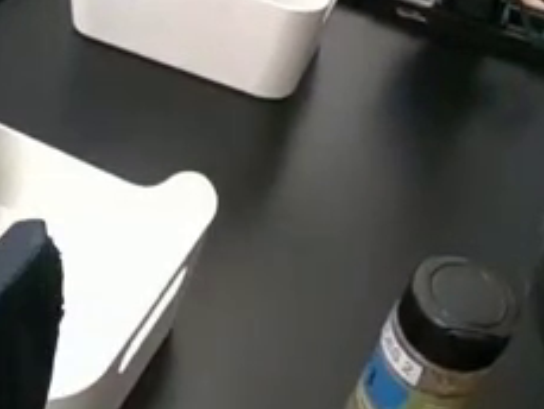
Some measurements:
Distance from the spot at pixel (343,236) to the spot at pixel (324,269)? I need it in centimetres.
Estimated: 3.2 cm.
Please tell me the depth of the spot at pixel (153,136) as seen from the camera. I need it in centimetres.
That's 50.8 cm.
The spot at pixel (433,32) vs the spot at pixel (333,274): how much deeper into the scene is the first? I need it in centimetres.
Something like 23.2 cm.
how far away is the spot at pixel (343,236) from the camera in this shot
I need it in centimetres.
About 47.9 cm from the camera.
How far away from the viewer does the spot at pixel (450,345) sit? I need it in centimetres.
Close to 30.4 cm.
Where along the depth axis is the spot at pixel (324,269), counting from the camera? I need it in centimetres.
That's 45.6 cm.
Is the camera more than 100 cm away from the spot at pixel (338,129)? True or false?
False.
